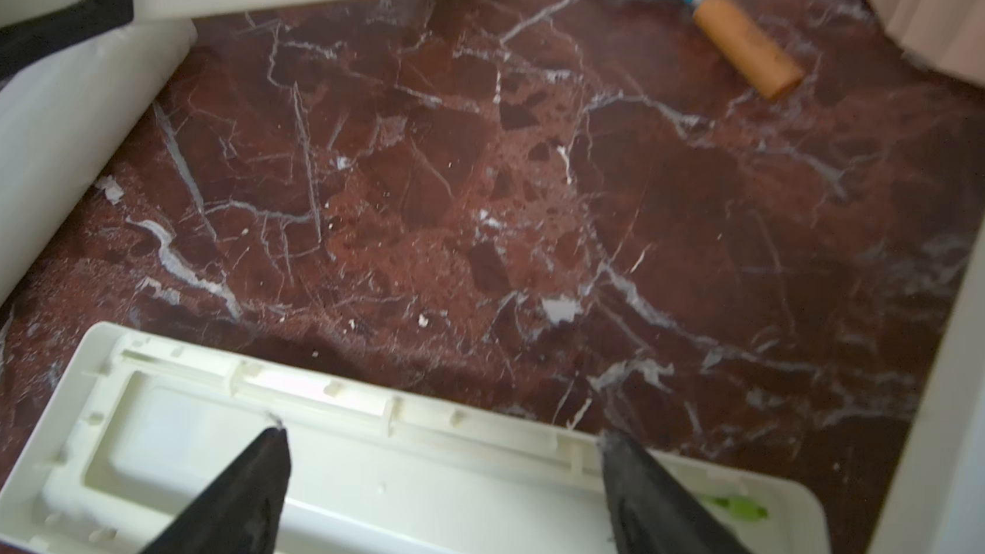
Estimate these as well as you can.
### What move in the gripper's own frame would carry the fingertips to the lid at <427, 482> in mm? Return JSON. Positive means right and down and forward.
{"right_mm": -7, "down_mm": 104, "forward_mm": 56}

